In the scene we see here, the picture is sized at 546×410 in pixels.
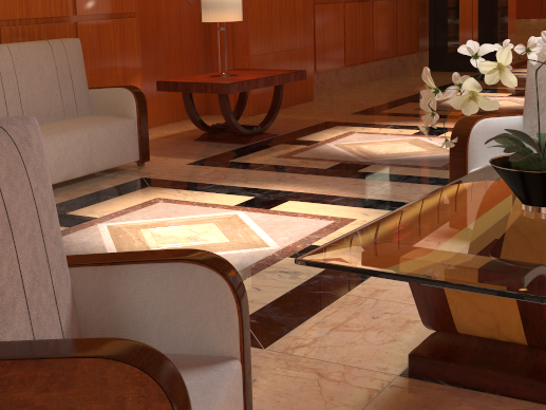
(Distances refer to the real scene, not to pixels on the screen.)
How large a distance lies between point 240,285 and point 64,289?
0.43m

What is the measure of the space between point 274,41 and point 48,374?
7973 millimetres

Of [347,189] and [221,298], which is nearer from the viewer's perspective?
[221,298]

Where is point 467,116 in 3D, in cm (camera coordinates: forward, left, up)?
(457, -95, 43)

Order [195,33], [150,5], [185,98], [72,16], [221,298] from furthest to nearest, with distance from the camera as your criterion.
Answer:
[195,33] > [150,5] > [185,98] > [72,16] > [221,298]

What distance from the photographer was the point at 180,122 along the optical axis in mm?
8990

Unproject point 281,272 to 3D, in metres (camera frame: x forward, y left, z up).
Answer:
(4.20, -0.04, -0.30)

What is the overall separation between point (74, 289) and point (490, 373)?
1.33 metres

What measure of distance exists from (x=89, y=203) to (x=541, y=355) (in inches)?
132

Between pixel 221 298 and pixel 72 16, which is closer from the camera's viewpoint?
pixel 221 298

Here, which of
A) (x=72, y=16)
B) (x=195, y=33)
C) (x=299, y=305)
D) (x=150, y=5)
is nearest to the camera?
(x=299, y=305)

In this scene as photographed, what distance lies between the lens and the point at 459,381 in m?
3.00

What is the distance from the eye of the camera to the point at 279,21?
9503 mm

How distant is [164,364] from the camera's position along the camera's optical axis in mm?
1763

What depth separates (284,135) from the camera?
7969 millimetres

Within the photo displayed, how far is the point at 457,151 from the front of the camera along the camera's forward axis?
4.52 meters

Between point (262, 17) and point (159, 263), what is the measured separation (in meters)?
7.17

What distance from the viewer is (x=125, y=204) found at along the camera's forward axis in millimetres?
5586

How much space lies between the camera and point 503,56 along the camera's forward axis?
9.90 ft

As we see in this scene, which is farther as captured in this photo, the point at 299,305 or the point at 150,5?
the point at 150,5

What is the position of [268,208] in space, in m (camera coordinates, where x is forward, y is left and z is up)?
(5.38, 0.03, -0.02)

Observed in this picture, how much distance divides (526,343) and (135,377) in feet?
5.43

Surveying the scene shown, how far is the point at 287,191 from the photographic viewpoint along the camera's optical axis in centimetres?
581
